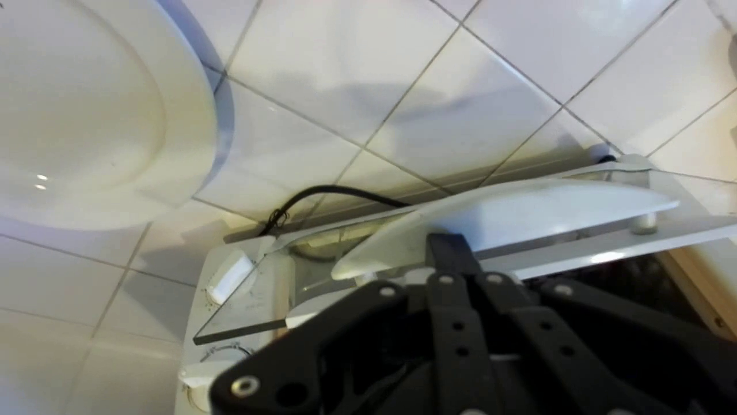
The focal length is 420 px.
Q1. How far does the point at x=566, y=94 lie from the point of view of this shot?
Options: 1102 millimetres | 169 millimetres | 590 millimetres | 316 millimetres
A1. 316 millimetres

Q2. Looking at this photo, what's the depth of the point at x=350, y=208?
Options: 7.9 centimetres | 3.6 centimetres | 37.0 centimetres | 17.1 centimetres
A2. 37.0 centimetres

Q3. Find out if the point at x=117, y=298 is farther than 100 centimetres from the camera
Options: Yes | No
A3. No

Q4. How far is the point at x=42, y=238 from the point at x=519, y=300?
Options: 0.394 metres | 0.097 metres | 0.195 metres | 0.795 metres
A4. 0.394 metres

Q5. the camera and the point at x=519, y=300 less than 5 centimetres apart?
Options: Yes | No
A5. No

